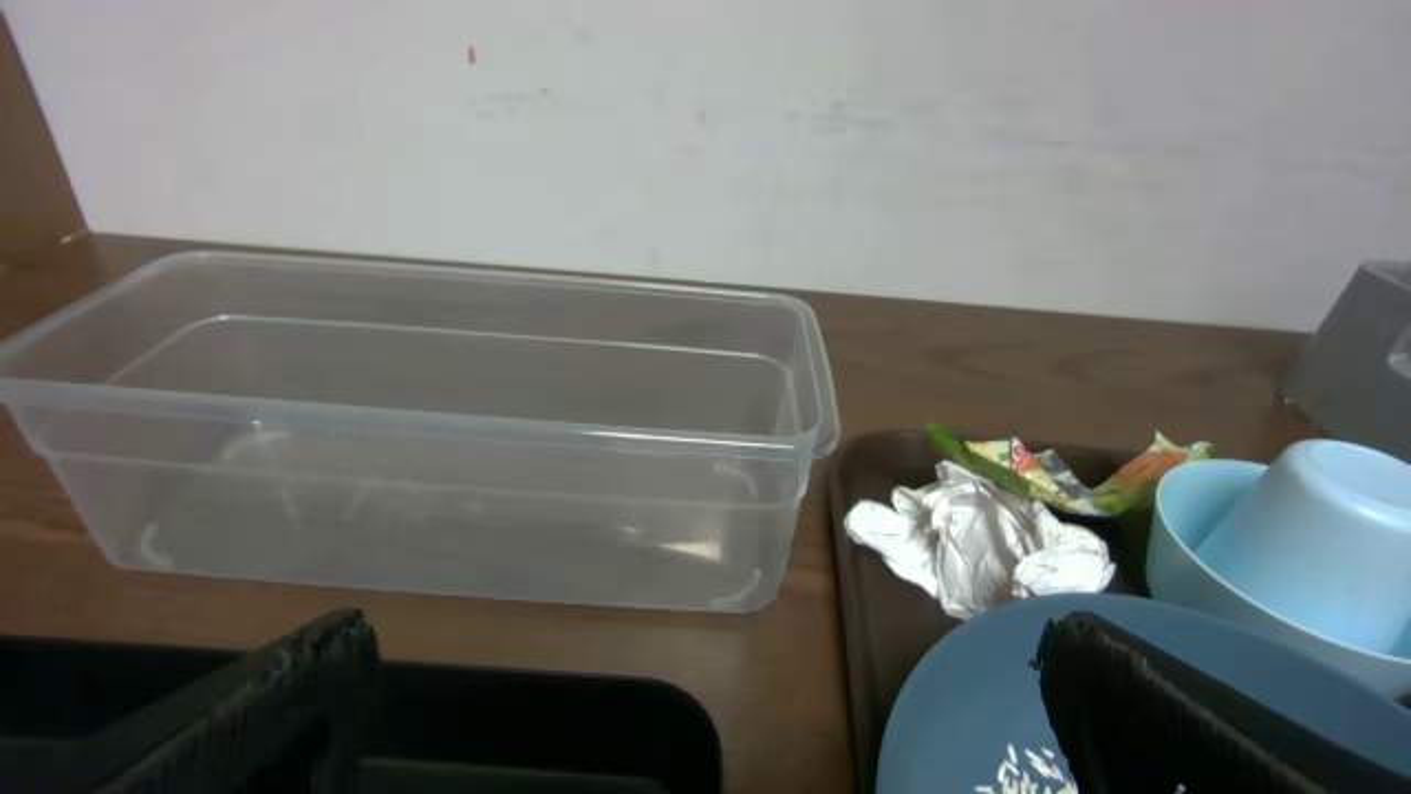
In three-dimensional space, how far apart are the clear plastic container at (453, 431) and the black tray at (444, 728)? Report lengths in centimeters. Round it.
10
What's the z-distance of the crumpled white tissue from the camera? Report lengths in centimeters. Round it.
32
